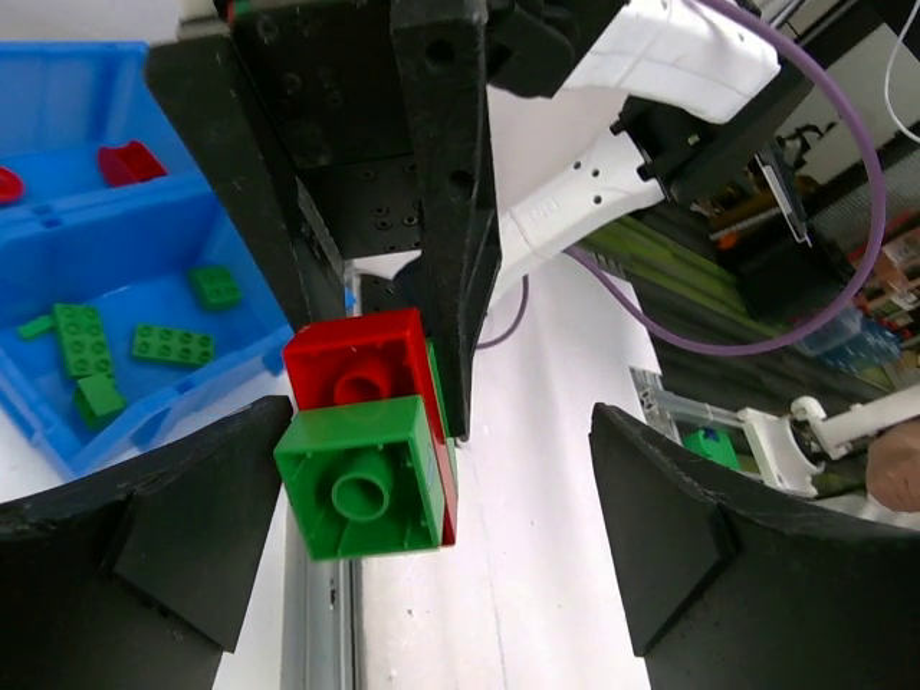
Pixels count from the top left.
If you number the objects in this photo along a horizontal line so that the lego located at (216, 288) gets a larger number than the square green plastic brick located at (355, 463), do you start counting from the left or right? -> right
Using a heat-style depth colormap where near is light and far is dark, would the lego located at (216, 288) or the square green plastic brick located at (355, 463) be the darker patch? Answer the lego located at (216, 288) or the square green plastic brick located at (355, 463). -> the lego
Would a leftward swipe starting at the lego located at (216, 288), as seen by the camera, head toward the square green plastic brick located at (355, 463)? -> no
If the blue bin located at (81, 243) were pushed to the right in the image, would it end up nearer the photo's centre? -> yes
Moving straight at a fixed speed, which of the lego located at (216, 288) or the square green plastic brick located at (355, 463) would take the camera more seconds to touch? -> the lego
